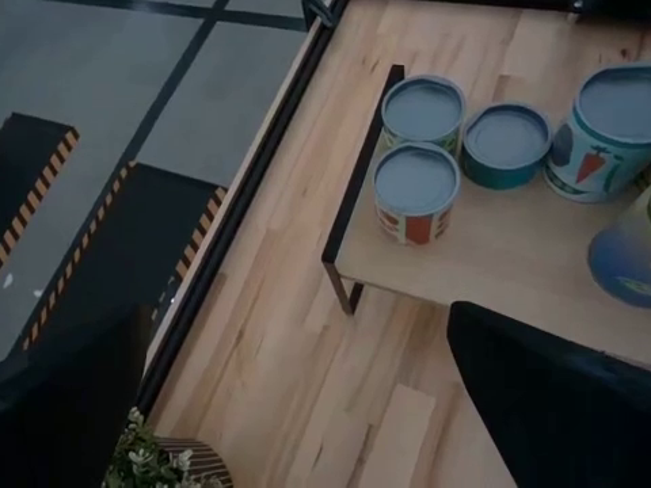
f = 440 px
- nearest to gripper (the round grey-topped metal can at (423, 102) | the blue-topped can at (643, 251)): The blue-topped can
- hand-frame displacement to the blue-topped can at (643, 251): Right 214 mm / down 35 mm / forward 149 mm
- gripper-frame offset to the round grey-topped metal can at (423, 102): Right 117 mm / up 45 mm / forward 284 mm
